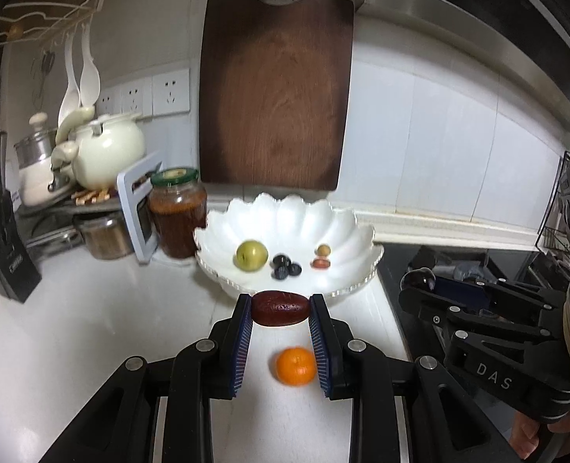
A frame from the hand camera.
How far off is the surface at (288, 411) from whoever took this picture? Round it. Reply in plain English.
The camera sees the surface at (288, 411) at a depth of 19 centimeters.
How far is the surface at (233, 165) away from the surface at (285, 394)? Round it. Reply in plain English.
Measured in 3D, the distance from the surface at (233, 165) to the surface at (285, 394) is 39 centimeters.
Tell me how far into the scene the surface at (285, 394) sits, measured from the camera. Round it. Reply in plain English.
The distance from the camera to the surface at (285, 394) is 21 centimeters.
What is the distance between the surface at (288, 411) and the surface at (117, 310), measured point to point? Round it. Reply in plain English.
The surface at (117, 310) lies at a distance from the surface at (288, 411) of about 28 centimeters.
